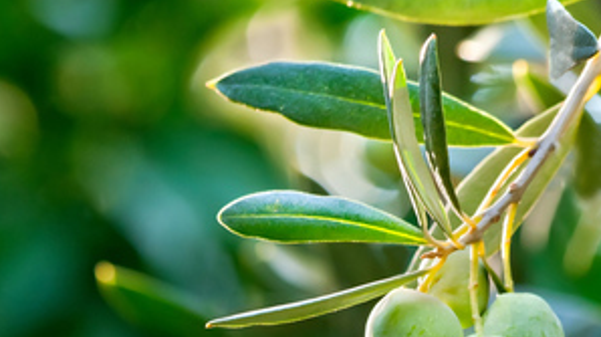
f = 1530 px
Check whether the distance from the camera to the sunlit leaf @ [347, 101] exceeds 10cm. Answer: yes
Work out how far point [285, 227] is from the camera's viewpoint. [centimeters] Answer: In camera coordinates, point [285, 227] has a depth of 27.5cm.
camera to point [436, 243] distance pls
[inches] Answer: The range from the camera to point [436, 243] is 10.8in.
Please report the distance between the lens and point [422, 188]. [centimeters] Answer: The depth of point [422, 188] is 27.3cm.
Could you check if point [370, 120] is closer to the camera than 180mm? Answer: no
